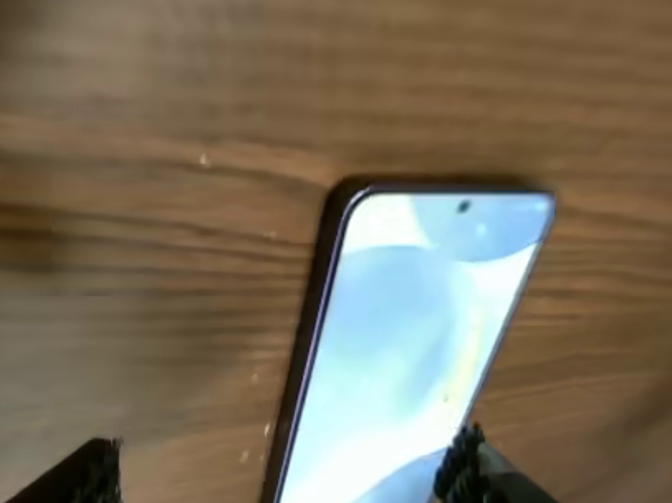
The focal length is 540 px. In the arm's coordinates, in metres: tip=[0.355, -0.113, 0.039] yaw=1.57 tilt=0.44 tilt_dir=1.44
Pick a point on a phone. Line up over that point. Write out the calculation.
Phone: at (426, 249)
Where the gripper would land: (179, 325)
Gap right in the picture ≈ 0.066 m
Gap up in the picture ≈ 0.013 m
Picture right, in the arm's axes = (cos(yaw), sin(yaw)) = (cos(1.57), sin(1.57)) = (0.001, 1.000)
Picture up, in the arm's axes = (-sin(yaw), cos(yaw)) = (-1.000, 0.001)
Move = gap right · picture right + gap up · picture up = 0.066 · (0.001, 1.000) + 0.013 · (-1.000, 0.001) = (-0.013, 0.066) m
New position = tip + move = (0.355, -0.113) + (-0.013, 0.066) = (0.342, -0.047) m
Distance to move = √((-0.013)² + 0.066²) = 0.067 m
Lined up to begin with (within 0.02 m)? 0.067 ≥ 0.02, so no
